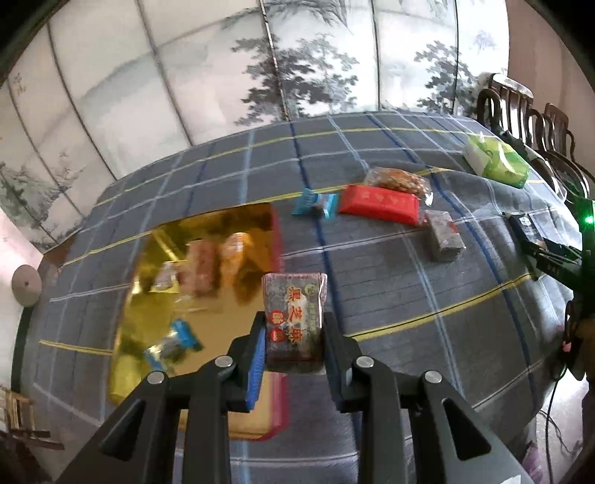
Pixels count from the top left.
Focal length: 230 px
At what distance from the camera does point (259, 172) appear? Reply in plain English.
Around 15.2 inches.
At what distance from the camera does point (392, 99) appear? Reply in plain English.
Around 35.2 inches.
At what distance from the camera does point (251, 361) appear? Reply in plain English.
Around 3.1 inches.
At what distance from the camera does point (356, 447) appear? Reply in plain English.
Around 5.2 inches.
At what distance from the camera does point (244, 228) appear? Reply in plain English.
Around 11.2 inches.
